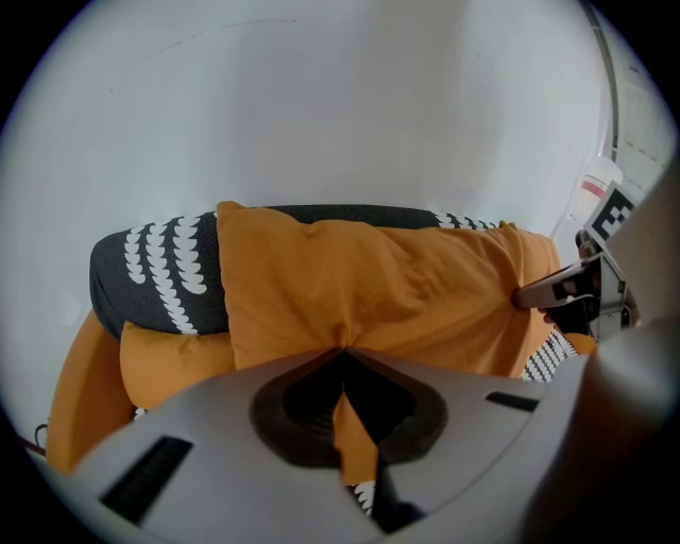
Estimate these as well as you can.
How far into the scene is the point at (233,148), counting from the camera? 0.148 metres
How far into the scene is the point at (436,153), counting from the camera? 0.196 metres
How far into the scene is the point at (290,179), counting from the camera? 0.188 metres
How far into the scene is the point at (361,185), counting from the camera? 0.212 metres
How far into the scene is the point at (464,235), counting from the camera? 0.182 metres
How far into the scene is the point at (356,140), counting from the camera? 0.174 metres
